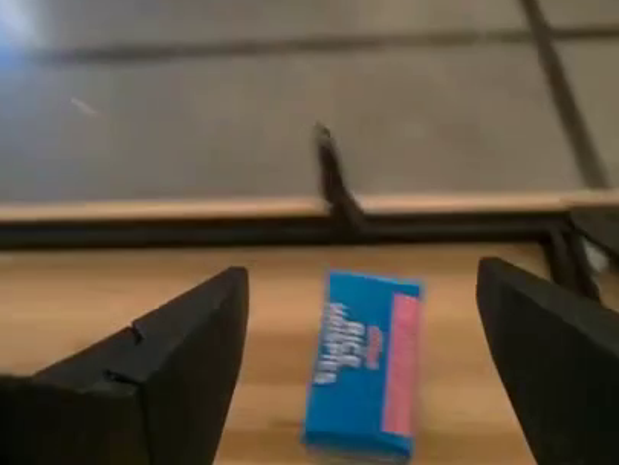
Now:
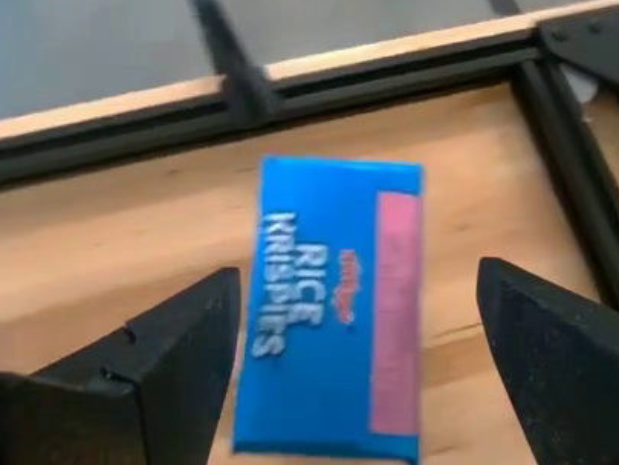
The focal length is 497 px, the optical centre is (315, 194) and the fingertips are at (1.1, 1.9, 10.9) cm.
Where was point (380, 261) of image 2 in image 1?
[393, 335]
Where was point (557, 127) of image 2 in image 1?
[570, 284]
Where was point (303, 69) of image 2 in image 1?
[388, 208]
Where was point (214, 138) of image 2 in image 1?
[312, 244]
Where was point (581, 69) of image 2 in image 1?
[597, 244]
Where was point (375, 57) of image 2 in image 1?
[442, 209]
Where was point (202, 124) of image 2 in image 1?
[306, 232]
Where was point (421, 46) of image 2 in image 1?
[479, 207]
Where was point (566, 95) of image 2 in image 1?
[582, 261]
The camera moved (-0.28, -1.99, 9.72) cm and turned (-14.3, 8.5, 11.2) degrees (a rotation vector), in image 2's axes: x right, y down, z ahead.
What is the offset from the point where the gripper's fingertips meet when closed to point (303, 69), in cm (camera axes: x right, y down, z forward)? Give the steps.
In image 1: (388, 208)
Lens distortion: small
With the camera's turn undone = (388, 208) rotated by (14.3, -8.5, -11.2) degrees = (304, 76)
Shift in y = 76 - 69 = 7 px, too small to triangulate
Estimated depth ≈ 26.5 cm
Right of the camera = (x - centre x) × depth / focal length = (303 - 315) × 26.5 / 497 = -0.6 cm
Down from the camera = (y - centre y) × depth / focal length = (69 - 194) × 26.5 / 497 = -6.7 cm
From the fingertips = (right, down, depth) - fingertips = (-0.6, -6.7, 26.5) - (1.1, 1.9, 10.9) = (-1.7, -8.6, 15.6) cm
If I closed now, would that point be between the fingertips? no
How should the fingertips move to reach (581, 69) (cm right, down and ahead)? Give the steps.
In image 1: (597, 244)
Lens distortion: small
With the camera's turn undone = (597, 244) rotated by (14.3, -8.5, -11.2) degrees = (503, 74)
Shift in x = 503 - 581 = -78 px
Pixels from centre = 503 - 315 = 188 px
Depth = (focal length × move right - pixels from centre × move ahead) / shift = (497 × (-0.28) - 188 × 9.72) / (-78) = (-139.16 - 1827.36) / (-78) = -1966.52 / (-78) = 25.2 cm
Right of the camera ≈ 13.6 cm
Down from the camera ≈ -6.4 cm
From the fingertips = (right, down, depth) - fingertips = (13.6, -6.4, 25.2) - (1.1, 1.9, 10.9) = (12.5, -8.3, 14.3) cm
If I closed now, would that point be between the fingertips? no
